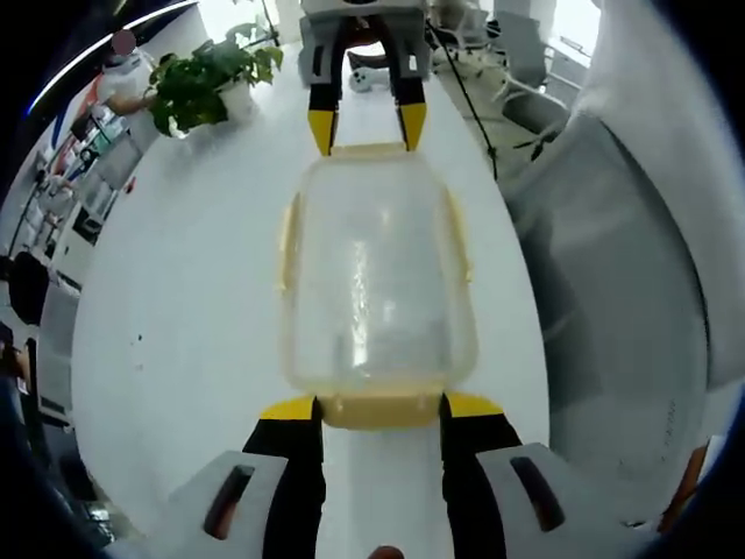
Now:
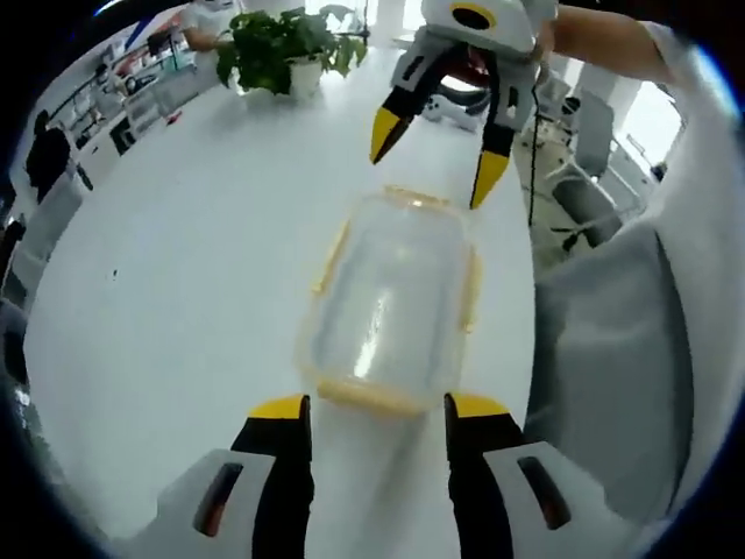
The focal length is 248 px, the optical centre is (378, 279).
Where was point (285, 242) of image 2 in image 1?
[278, 242]
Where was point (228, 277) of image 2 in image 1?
[242, 290]
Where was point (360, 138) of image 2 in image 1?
[306, 131]
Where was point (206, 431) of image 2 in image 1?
hidden
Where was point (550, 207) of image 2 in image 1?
[504, 128]
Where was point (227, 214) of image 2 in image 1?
[219, 241]
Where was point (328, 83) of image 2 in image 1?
[259, 94]
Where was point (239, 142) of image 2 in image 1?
[201, 179]
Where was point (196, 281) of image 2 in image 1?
[215, 306]
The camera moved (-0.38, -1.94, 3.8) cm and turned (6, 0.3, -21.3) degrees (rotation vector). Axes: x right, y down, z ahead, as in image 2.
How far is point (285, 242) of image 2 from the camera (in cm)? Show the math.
Same point in image 1: (278, 242)
Lens distortion: small
With the camera's turn undone = (278, 242) rotated by (-6, -0.3, 21.3) degrees = (294, 234)
Parallax in x = 294 - 285 = 9 px, too small to triangulate
Depth ~ 26.9 cm
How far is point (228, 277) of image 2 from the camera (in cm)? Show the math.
Same point in image 1: (242, 290)
Lens distortion: too large to triangulate
Depth ~ 24.0 cm
